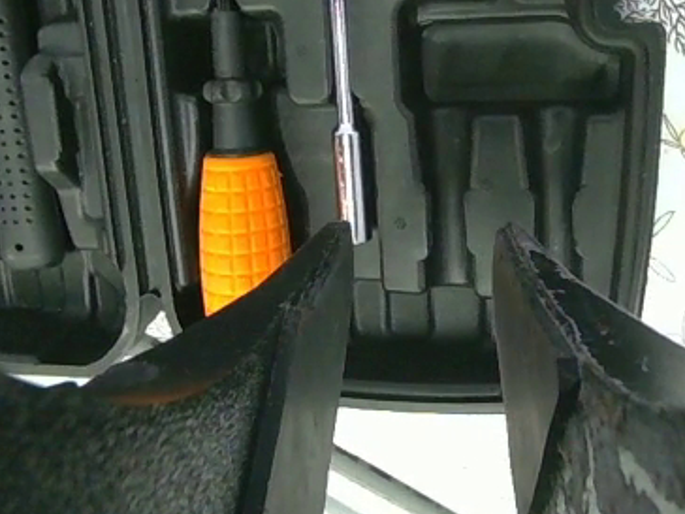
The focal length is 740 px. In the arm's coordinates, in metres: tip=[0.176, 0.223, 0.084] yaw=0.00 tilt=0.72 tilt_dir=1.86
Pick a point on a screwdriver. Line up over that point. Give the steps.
Screwdriver: pixel (243, 215)
Spot straight below the gripper: (474, 178)
Offset right in the picture ≈ -0.067 m
Offset up in the picture ≈ -0.013 m
Picture right, in the arm's axes = (cos(yaw), sin(yaw)) = (cos(0.00), sin(0.00)) = (1.000, 0.000)
Picture up, in the arm's axes = (-sin(yaw), cos(yaw)) = (0.000, 1.000)
Move = offset right * picture right + offset up * picture up = -0.067 * (1.000, 0.000) + (-0.013) * (0.000, 1.000) = (-0.067, -0.013) m
Target = tip + move = (0.176, 0.223) + (-0.067, -0.013) = (0.109, 0.210) m
Distance to move = sqrt((-0.067)^2 + (-0.013)^2) = 0.068 m
Lined up before moving (within 0.02 m)? 0.068 >= 0.02, so no
